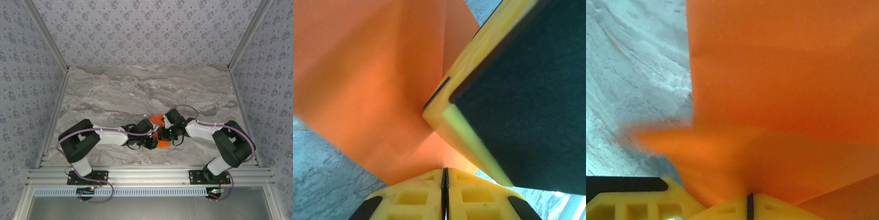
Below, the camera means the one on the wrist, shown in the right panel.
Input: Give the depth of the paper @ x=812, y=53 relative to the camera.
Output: 7.3 centimeters
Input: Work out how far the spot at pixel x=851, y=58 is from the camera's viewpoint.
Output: 6.7 centimeters
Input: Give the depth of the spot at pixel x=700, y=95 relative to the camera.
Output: 10.4 centimeters
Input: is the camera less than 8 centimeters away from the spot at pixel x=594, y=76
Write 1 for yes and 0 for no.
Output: 0
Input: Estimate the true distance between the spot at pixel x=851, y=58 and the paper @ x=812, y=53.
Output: 1.1 centimeters
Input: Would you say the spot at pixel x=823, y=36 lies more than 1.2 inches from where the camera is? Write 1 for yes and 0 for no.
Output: 1
